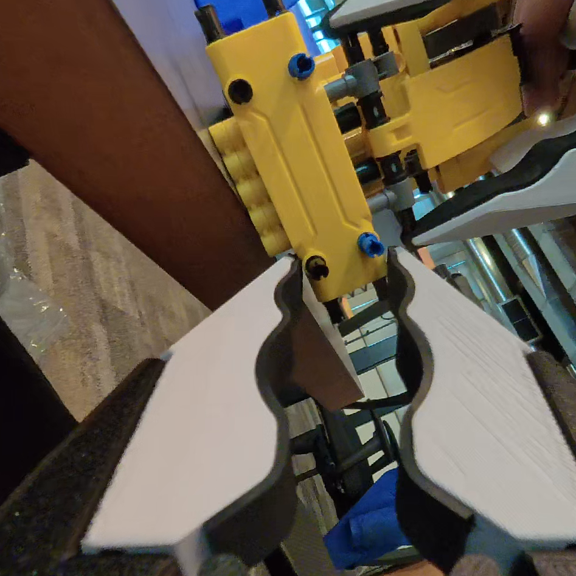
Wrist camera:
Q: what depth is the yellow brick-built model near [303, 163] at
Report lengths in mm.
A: 129 millimeters or so.
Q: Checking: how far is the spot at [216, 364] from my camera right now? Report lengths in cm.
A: I'd estimate 9.4 centimeters.
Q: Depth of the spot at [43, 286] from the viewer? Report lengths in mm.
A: It's roughly 1453 millimeters from the lens.
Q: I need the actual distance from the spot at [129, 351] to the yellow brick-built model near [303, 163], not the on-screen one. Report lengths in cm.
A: Just about 173.4 centimeters.
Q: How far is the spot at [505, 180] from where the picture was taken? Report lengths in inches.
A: About 5.4 inches.
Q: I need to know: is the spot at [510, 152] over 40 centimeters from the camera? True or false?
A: False
